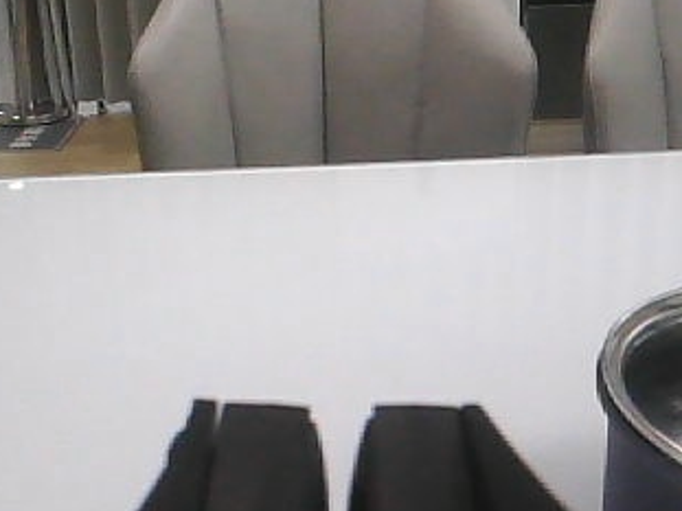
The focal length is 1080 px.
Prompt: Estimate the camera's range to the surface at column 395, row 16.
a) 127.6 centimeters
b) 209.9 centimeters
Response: a)

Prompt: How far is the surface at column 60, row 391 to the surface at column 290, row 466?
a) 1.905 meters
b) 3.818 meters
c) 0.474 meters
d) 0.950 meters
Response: c)

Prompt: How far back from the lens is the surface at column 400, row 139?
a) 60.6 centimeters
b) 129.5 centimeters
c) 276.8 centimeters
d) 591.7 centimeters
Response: b)

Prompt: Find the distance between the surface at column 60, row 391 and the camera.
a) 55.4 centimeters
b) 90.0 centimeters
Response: a)

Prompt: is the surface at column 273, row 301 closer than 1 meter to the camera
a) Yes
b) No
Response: a)

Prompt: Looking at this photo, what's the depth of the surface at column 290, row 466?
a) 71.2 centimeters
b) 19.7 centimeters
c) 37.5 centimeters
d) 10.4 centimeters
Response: d)

